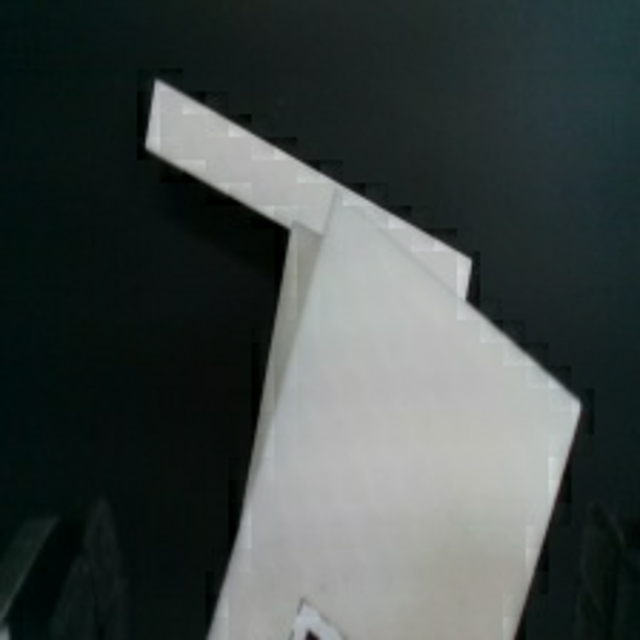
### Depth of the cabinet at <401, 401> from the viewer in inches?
The cabinet at <401, 401> sits about 3.9 in away.

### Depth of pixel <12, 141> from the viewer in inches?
Pixel <12, 141> sits about 10.1 in away.

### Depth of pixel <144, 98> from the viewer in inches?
Pixel <144, 98> sits about 10.1 in away.

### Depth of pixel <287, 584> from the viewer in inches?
Pixel <287, 584> sits about 3.9 in away.

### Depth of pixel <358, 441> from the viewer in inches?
Pixel <358, 441> sits about 3.9 in away.

